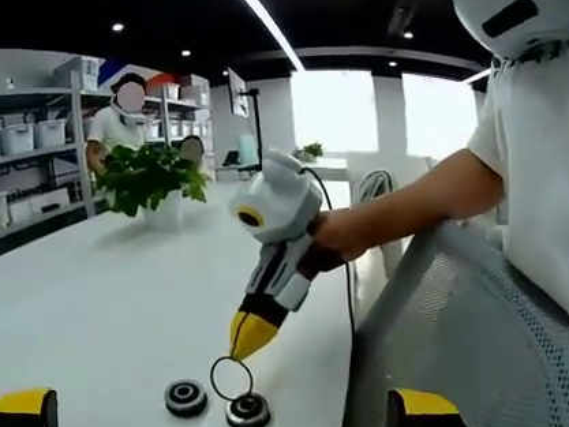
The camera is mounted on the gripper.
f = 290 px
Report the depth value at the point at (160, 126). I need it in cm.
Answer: About 366.8 centimetres.
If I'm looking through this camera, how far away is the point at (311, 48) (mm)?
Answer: About 4613 millimetres from the camera.
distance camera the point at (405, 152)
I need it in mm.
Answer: That's 5552 millimetres.
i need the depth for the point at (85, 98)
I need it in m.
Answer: Estimated at 2.254 metres.
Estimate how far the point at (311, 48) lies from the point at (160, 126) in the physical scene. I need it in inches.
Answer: Approximately 117.9 inches.
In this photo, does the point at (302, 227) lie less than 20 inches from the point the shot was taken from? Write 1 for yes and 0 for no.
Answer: 1
